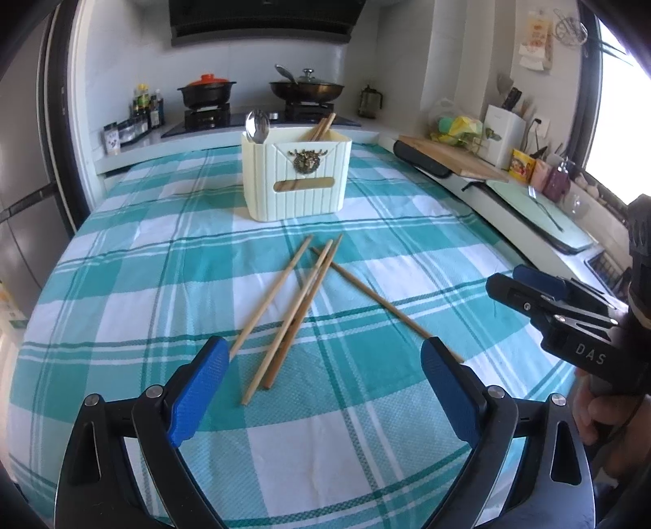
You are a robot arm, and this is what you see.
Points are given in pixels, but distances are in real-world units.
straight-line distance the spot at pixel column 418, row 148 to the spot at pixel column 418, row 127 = 39 cm
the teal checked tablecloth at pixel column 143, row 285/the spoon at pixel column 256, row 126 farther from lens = the spoon
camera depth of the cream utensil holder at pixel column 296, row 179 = 35 cm
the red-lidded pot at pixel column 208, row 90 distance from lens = 70 cm
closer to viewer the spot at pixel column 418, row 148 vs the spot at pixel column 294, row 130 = the spot at pixel column 294, row 130
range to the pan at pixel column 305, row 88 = 77 cm
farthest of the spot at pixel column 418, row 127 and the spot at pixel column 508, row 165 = the spot at pixel column 418, row 127
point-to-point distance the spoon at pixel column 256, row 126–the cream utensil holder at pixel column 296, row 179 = 13 cm
